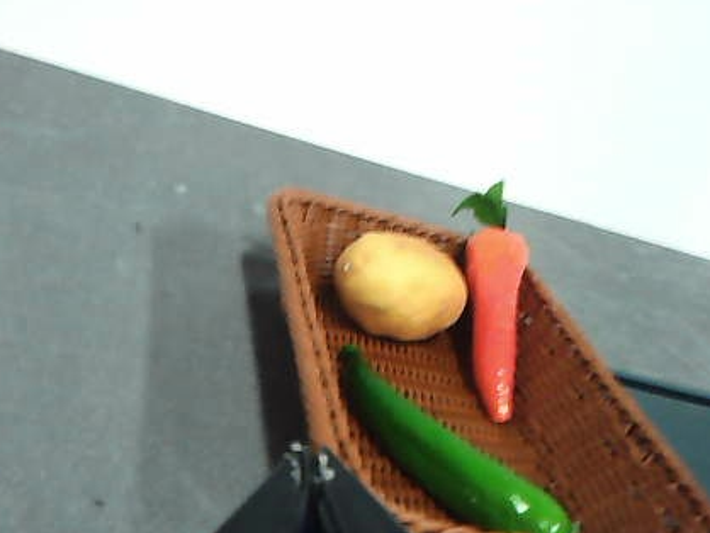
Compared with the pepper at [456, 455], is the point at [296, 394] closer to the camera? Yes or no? No.
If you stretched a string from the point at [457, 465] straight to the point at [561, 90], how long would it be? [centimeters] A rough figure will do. 55 centimeters.
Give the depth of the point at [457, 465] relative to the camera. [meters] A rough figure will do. 0.36 meters.
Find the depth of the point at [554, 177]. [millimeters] 867 millimeters.
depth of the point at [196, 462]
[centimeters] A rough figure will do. 34 centimeters.
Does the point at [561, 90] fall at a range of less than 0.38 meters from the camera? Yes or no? No.
